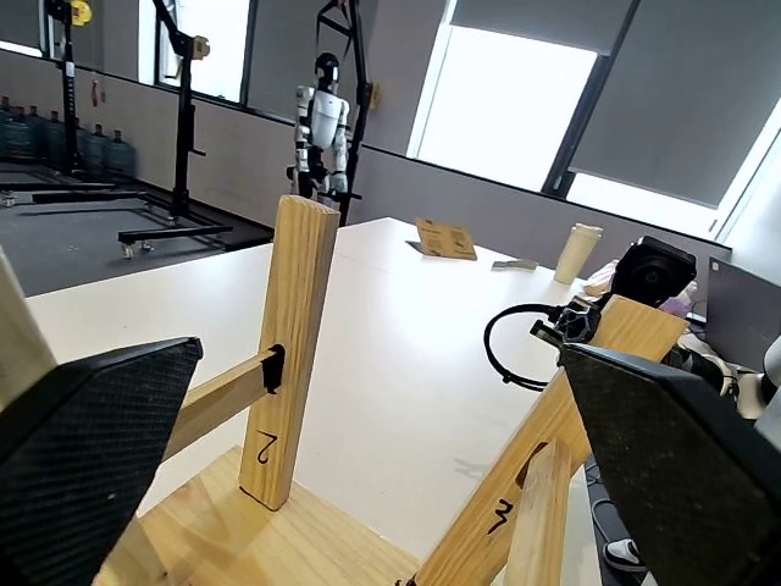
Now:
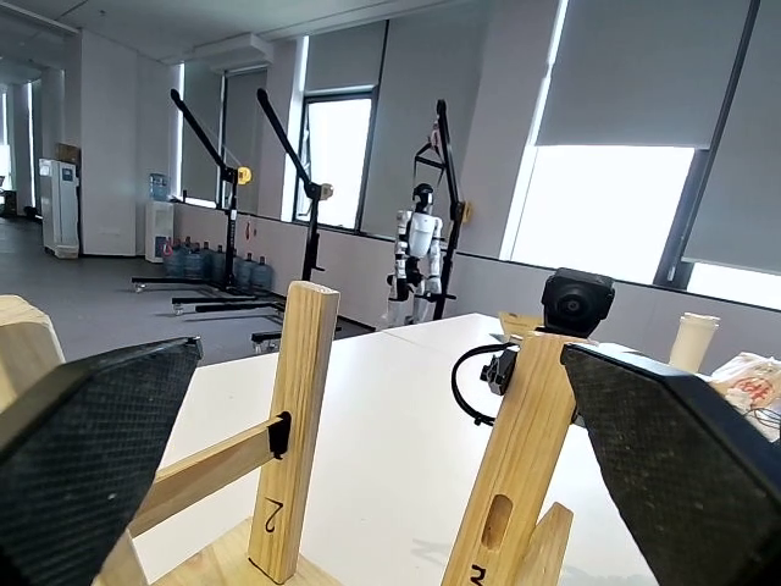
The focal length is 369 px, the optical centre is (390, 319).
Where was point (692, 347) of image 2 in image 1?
[577, 255]
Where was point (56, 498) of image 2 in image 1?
on the gripper
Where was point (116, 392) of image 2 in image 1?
on the gripper
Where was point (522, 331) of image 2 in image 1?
[437, 240]
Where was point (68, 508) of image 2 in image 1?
on the gripper
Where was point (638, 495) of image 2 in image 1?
on the gripper
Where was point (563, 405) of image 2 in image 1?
hidden
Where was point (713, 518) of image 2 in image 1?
on the gripper
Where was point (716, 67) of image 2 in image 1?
out of view
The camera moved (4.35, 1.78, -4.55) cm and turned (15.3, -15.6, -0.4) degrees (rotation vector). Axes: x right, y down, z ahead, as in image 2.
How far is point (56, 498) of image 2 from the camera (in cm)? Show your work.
In image 1: it moves with the camera, so can't triangulate
Estimated depth ≈ 5.4 cm
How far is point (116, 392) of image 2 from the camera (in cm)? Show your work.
In image 1: it moves with the camera, so can't triangulate
Estimated depth ≈ 6.7 cm
